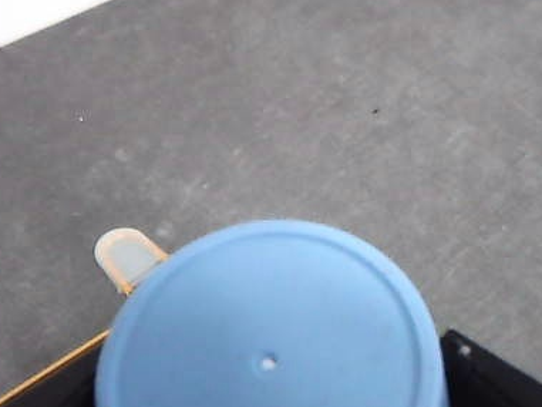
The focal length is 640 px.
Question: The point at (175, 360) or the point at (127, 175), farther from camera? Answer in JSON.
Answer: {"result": "point at (127, 175)"}

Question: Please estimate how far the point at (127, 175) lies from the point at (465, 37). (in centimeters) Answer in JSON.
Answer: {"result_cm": 30.2}

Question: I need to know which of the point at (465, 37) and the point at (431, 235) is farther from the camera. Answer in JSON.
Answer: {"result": "point at (465, 37)"}

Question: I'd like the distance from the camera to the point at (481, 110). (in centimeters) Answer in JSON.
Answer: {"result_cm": 48.3}

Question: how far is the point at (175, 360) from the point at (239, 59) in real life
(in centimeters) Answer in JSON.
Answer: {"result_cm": 47.2}

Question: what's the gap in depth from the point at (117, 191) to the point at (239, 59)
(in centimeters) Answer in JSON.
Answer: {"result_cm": 9.4}

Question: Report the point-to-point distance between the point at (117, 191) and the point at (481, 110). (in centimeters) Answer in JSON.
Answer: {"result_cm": 27.3}

